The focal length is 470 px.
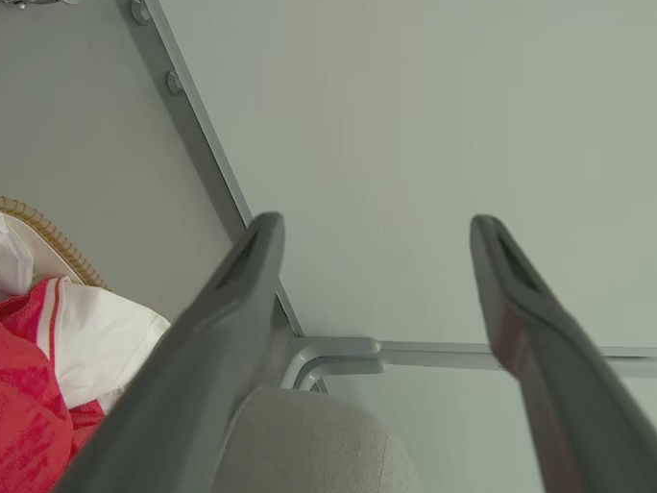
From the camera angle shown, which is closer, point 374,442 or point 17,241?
point 17,241

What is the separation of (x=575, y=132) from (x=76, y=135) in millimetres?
602

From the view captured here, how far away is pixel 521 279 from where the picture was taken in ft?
0.29

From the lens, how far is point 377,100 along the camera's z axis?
592 mm

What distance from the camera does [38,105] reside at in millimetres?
522

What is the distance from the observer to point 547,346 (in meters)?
0.07

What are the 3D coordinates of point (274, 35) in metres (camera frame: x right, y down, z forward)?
(-0.067, -0.261, 0.567)

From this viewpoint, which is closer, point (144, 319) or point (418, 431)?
point (144, 319)

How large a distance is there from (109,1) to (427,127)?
0.45 m

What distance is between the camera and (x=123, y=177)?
63.5 centimetres

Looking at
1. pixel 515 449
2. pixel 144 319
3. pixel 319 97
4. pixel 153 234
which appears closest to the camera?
pixel 144 319

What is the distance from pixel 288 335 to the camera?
39.07 inches

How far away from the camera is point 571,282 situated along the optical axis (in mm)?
714

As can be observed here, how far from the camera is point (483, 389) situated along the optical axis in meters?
0.95

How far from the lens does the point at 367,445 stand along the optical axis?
0.63 m

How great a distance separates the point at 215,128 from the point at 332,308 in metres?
0.40

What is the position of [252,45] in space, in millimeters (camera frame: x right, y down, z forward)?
(-96, -254, 584)

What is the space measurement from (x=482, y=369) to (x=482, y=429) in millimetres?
218

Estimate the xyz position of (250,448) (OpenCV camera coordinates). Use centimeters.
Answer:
(-9.9, 26.1, 64.2)

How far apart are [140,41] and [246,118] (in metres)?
0.18

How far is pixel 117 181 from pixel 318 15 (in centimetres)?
33.3

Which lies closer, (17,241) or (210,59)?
(17,241)

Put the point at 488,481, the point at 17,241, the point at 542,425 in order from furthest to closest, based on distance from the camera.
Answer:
the point at 488,481
the point at 17,241
the point at 542,425
